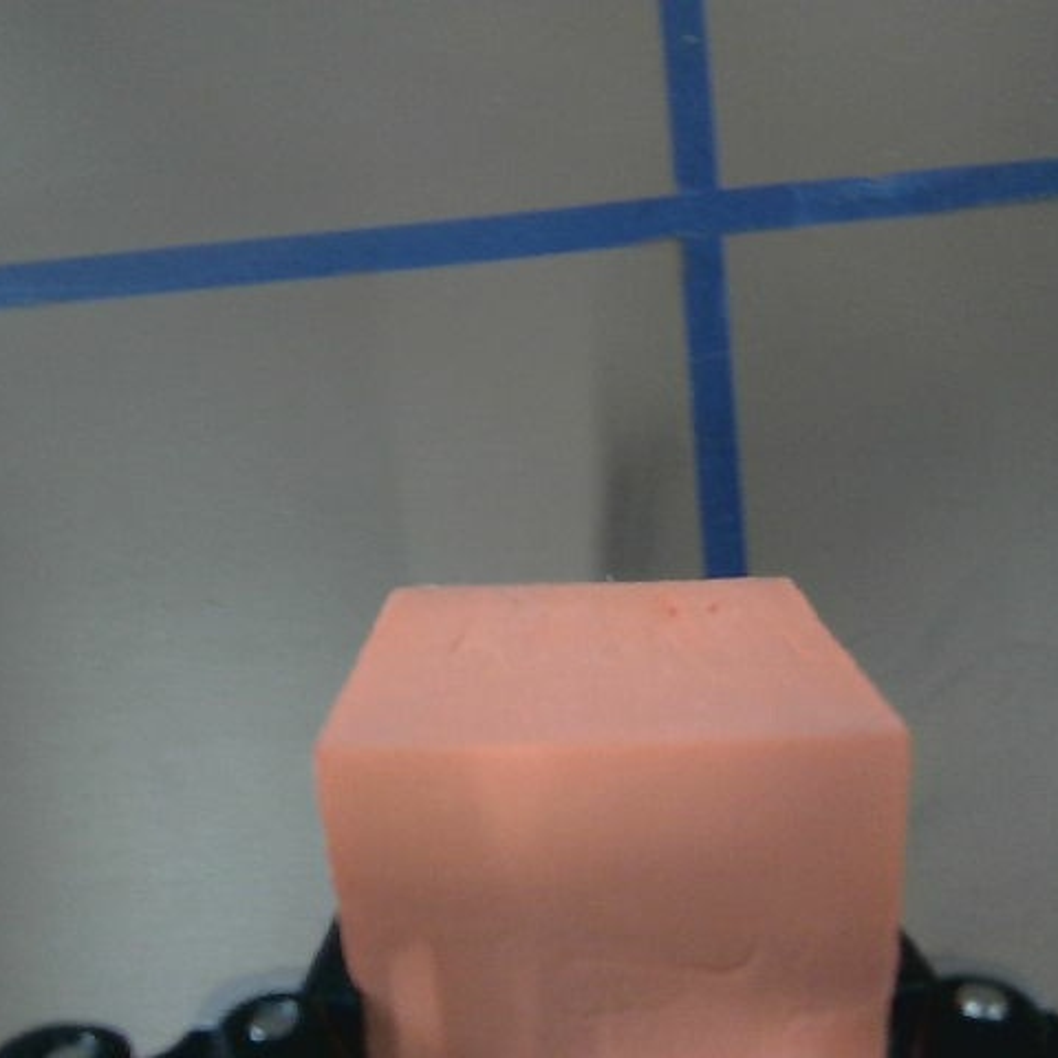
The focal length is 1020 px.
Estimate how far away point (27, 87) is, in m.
0.232
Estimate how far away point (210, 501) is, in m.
0.240
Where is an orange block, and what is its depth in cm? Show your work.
Pixel: (613, 803)
Edge pixels: (322, 818), (904, 818)
Size in the image = 904 - 322 = 582 px
Physical size ~ 5.9 cm
Depth = focal length * physical size / size in the image = 1020 * 5.9 / 582 = 10.3 cm
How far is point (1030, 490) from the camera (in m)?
0.232
